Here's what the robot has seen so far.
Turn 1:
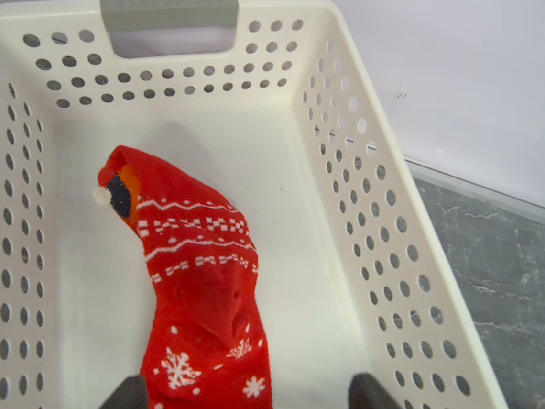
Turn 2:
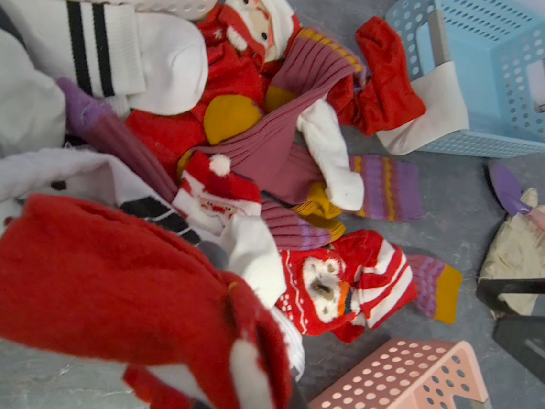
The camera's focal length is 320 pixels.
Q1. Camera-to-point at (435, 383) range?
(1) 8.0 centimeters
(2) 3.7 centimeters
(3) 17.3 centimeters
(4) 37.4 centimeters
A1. 4

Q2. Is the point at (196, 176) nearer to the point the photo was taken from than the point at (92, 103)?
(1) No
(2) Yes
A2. 1

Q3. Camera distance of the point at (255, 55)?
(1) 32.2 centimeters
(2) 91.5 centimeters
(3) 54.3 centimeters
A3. 1

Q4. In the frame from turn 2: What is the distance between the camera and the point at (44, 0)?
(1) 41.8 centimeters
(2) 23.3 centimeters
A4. 2

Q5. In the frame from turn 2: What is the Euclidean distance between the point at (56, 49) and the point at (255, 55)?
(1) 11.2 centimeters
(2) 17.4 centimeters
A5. 2

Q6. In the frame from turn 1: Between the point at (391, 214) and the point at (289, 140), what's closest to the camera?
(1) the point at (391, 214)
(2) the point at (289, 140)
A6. 1

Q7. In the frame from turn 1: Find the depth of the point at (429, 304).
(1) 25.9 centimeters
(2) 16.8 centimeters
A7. 2

